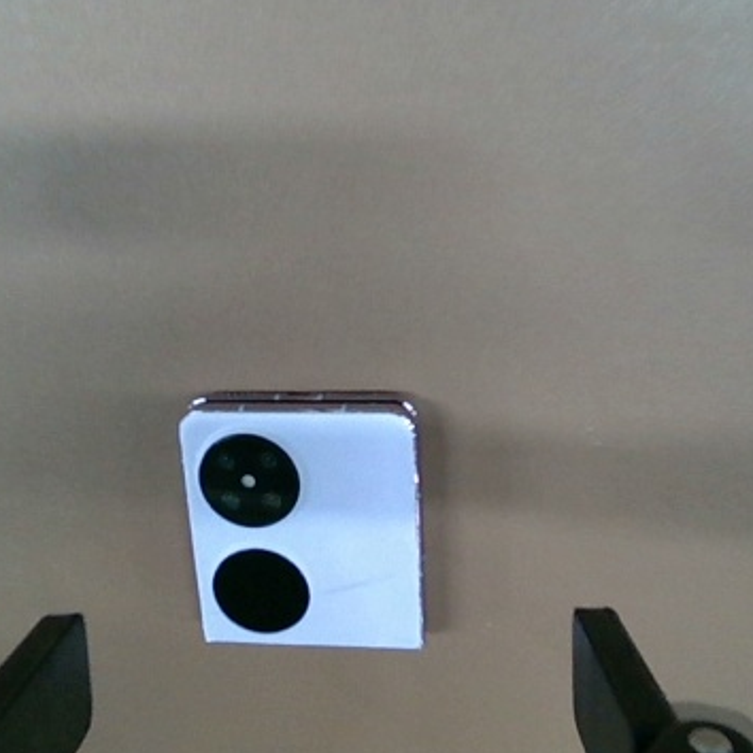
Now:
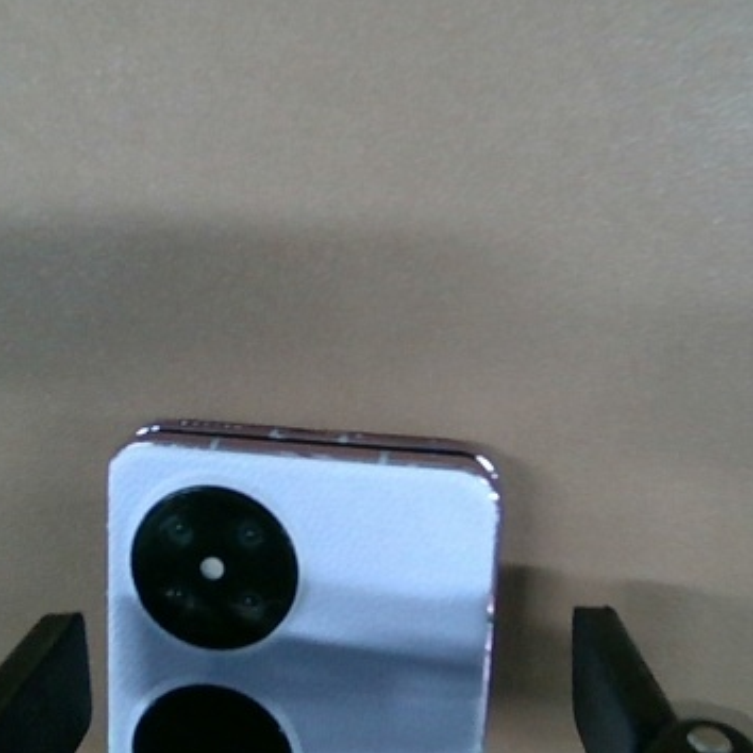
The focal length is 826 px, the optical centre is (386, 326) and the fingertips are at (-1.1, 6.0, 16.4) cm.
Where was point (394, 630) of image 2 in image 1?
[357, 510]
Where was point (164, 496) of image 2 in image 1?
[215, 441]
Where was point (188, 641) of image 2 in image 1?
[239, 524]
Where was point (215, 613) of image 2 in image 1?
[253, 506]
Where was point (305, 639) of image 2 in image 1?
[306, 519]
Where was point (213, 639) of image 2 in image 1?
[253, 521]
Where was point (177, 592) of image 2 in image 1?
[229, 496]
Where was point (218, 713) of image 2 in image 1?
[260, 565]
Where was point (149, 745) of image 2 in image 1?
[222, 588]
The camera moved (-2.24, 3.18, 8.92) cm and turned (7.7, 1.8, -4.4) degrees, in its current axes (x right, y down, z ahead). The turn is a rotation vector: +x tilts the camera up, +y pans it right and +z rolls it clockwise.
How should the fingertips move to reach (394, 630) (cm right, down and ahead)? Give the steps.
In image 1: (357, 510)
Lens distortion: small
Corrected for the turn = (357, 510) rotated by (-7.7, -1.8, 4.4) degrees = (310, 627)
Disparity in x = 310 - 394 = -84 px
Pixels from centre = 310 - 386 = -76 px
Depth = (focal length * move right - pixels from centre * move ahead) / disparity = (826 * (-2.24) - (-76) * 8.92) / (-84) = (-1850.24 - (-677.92)) / (-84) = -1172.32 / (-84) = 14.0 cm
Right of the camera = (x - centre x) * depth / focal length = (394 - 386) * 14.0 / 826 = 0.1 cm
Down from the camera = (y - centre y) * depth / focal length = (630 - 326) * 14.0 / 826 = 5.2 cm
Offset = (right, down, depth) - fingertips = (0.1, 5.2, 14.0) - (-1.1, 6.0, 16.4) = (1.2, -0.8, -2.4) cm
If I closed now, would that point be between the fingertips? maybe
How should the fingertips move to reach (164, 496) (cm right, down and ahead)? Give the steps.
In image 1: (215, 441)
Lens distortion: small
Corrected for the turn = (215, 441) rotated by (-7.7, -1.8, 4.4) degrees = (170, 543)
Disparity in y = 543 - 496 = 47 px
Pixels from centre = 543 - 326 = 217 px
Depth = (focal length * move down - pixels from centre * move ahead) / disparity = (826 * 3.18 - 217 * 8.92) / 47 = (2626.68 - 1935.64) / 47 = 691.04 / 47 = 14.7 cm
Right of the camera = (x - centre x) * depth / focal length = (164 - 386) * 14.7 / 826 = -4.0 cm
Down from the camera = (y - centre y) * depth / focal length = (496 - 326) * 14.7 / 826 = 3.0 cm
Offset = (right, down, depth) - fingertips = (-4.0, 3.0, 14.7) - (-1.1, 6.0, 16.4) = (-2.9, -3.0, -1.7) cm
If I closed now, would that point be between the fingertips? no
